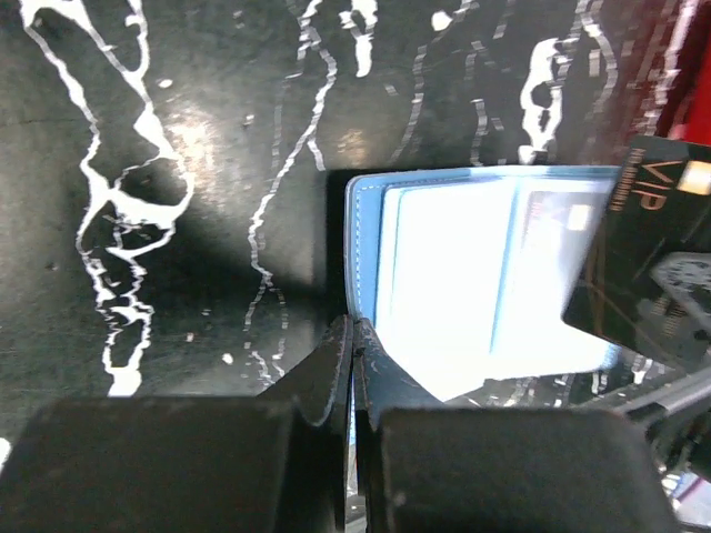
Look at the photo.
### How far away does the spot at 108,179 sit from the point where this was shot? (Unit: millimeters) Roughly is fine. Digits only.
109

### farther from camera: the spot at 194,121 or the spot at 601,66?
spot at 601,66

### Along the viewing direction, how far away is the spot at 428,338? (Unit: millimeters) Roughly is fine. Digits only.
171

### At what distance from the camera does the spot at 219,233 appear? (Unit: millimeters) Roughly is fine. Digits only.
128

